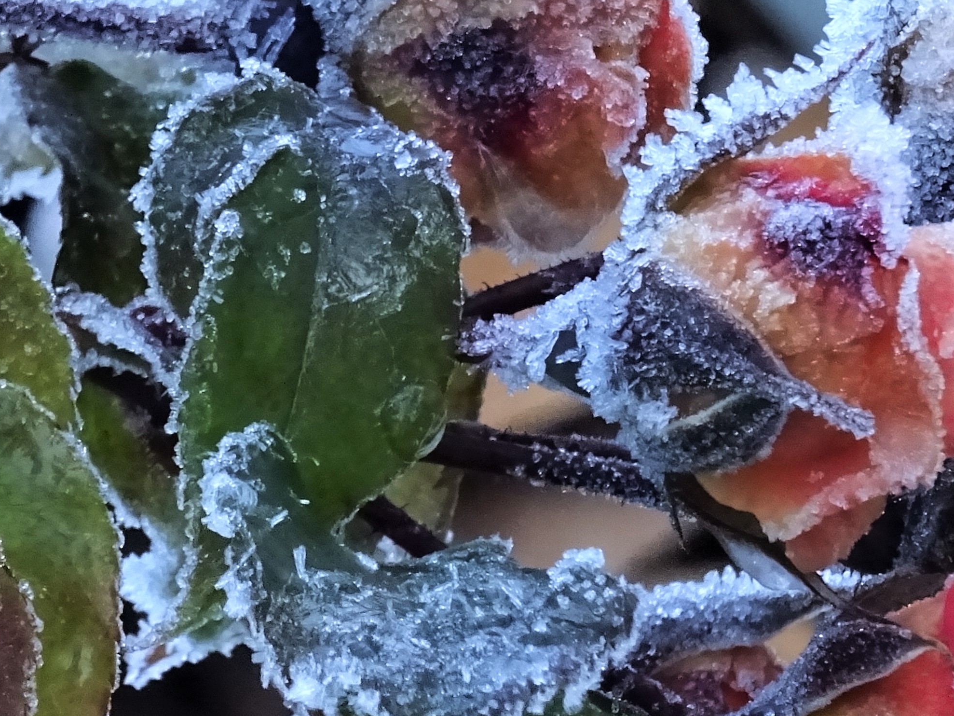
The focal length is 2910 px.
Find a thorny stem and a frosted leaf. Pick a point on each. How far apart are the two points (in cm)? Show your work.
Thorny stem: pixel (38, 12), depth: about 21.3 cm
Frosted leaf: pixel (448, 622), depth: about 18.5 cm
Offset across the image: about 5.0 cm
Depth offset = 21.3 - 18.5 = 2.8 cm
Straight-line distance = sqrt(offset across the image^2 + depth offset^2) = sqrt(5.0^2 + 2.8^2) = 5.7 cm
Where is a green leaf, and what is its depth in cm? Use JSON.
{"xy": [31, 547], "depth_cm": 20.3}
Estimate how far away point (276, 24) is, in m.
0.21
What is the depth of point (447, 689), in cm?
18.0
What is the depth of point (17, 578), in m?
0.20
